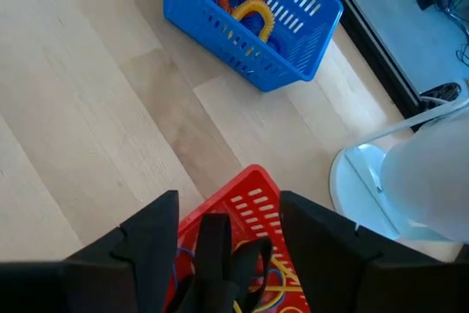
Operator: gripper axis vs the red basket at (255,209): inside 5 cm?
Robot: No.
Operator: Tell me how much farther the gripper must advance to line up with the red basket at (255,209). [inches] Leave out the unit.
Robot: 3.6
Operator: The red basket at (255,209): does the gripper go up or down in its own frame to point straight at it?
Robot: down
